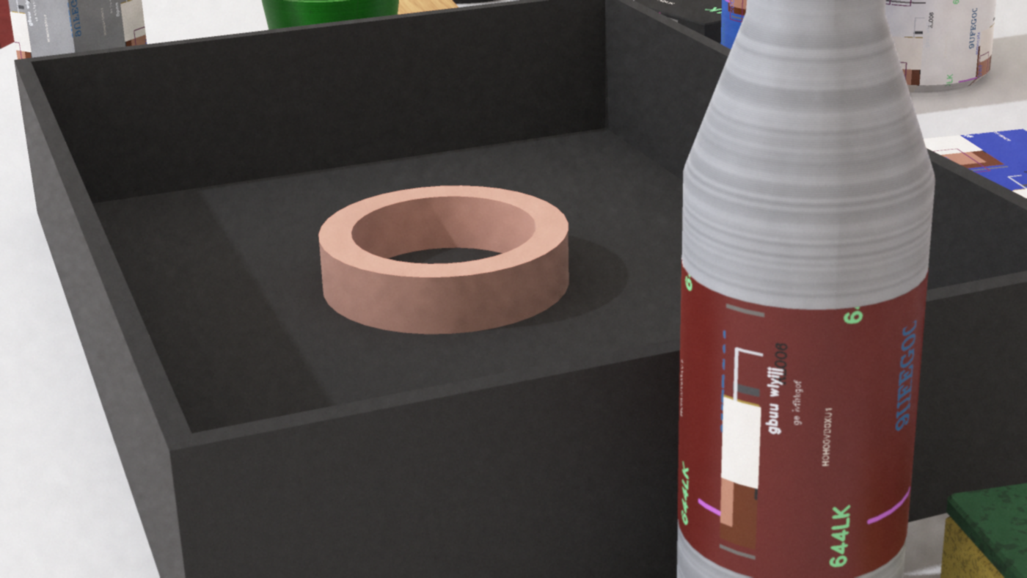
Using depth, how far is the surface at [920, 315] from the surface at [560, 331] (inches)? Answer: around 10.0 in
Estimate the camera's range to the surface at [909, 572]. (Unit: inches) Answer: around 19.0 in
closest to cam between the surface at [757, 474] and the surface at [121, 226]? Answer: the surface at [757, 474]
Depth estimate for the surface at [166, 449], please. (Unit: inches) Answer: around 16.3 in
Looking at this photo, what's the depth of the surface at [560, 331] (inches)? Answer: around 25.1 in
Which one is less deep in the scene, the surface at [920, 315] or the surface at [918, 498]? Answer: the surface at [920, 315]
